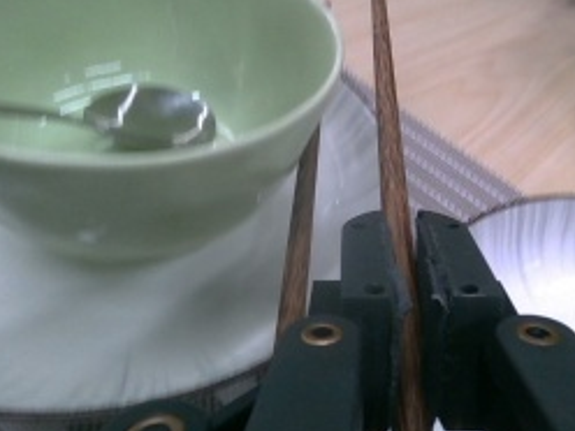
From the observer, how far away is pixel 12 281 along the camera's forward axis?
0.170 meters

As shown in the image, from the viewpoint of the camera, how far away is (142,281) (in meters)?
0.175

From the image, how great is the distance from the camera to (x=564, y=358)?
6.1cm

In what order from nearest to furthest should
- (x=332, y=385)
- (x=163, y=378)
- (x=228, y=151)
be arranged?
(x=332, y=385) → (x=228, y=151) → (x=163, y=378)

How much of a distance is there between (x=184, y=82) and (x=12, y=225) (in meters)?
0.097

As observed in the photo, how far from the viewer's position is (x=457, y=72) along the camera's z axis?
0.292 metres

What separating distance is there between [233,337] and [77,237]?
2.30 inches

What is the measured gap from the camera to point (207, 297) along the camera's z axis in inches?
6.82

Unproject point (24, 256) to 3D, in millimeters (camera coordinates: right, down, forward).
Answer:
(-85, 13, 177)

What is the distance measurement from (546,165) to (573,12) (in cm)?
21.9

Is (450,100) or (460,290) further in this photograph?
(450,100)

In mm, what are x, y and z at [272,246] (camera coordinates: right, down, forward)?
(-5, 12, 190)

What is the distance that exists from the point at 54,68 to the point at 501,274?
0.172 metres

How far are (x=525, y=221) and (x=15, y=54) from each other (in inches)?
7.00

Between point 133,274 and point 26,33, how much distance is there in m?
0.087

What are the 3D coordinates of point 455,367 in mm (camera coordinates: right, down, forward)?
(26, 24, 75)

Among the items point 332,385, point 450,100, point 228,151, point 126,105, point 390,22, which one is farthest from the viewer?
point 390,22

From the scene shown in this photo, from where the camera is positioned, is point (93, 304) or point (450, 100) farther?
point (450, 100)

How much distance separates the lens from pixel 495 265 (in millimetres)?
162

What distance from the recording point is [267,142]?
4.75 inches

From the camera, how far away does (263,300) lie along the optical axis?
0.175 metres

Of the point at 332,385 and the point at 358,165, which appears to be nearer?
the point at 332,385

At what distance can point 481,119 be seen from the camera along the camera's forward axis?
10.39 inches
